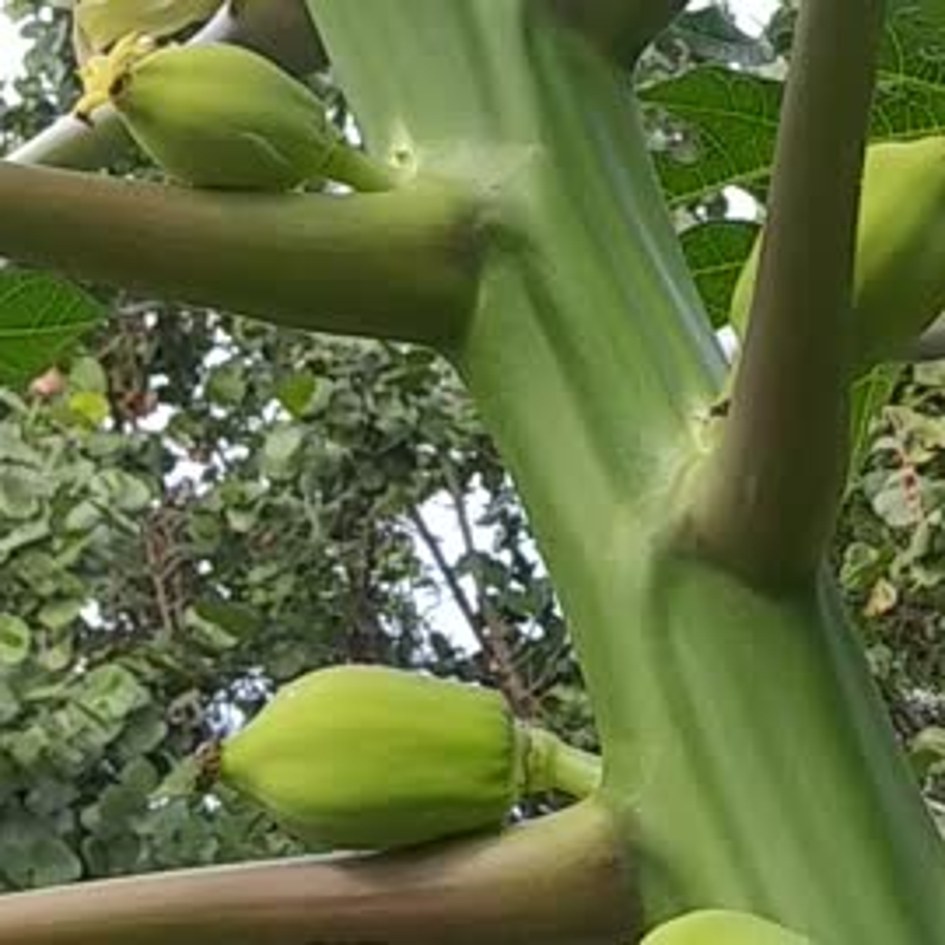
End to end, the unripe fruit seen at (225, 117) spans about 8.0 cm.
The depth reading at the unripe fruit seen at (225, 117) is 101.1 cm.
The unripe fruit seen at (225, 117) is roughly 3.6 cm across.
